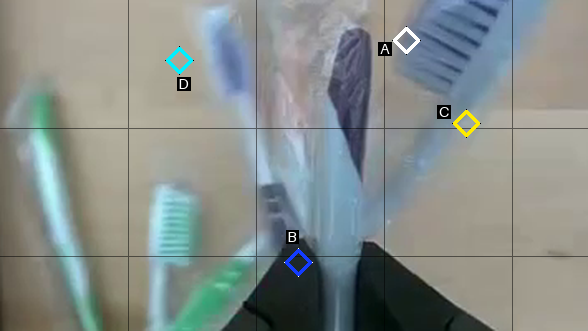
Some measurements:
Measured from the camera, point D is 20.6 cm away.
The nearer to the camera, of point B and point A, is point B.
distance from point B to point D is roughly 13.3 cm
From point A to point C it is 3.8 cm.
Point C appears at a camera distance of 20.3 cm.
